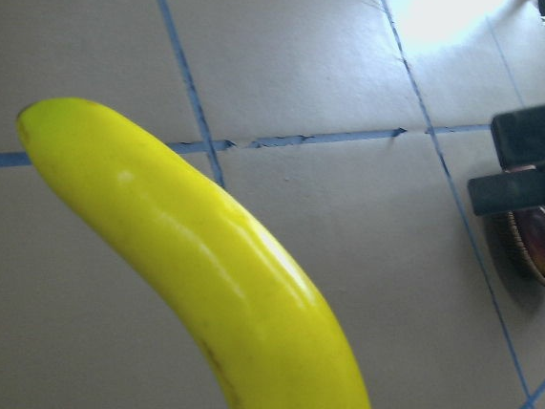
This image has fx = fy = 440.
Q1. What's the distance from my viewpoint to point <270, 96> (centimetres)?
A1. 47.4 cm

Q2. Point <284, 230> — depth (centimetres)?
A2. 43.4 cm

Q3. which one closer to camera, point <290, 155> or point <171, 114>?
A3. point <171, 114>

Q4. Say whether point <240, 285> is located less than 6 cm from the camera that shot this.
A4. no

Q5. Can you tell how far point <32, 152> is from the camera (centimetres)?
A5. 13.9 cm

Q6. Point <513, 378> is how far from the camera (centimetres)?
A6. 60.4 cm

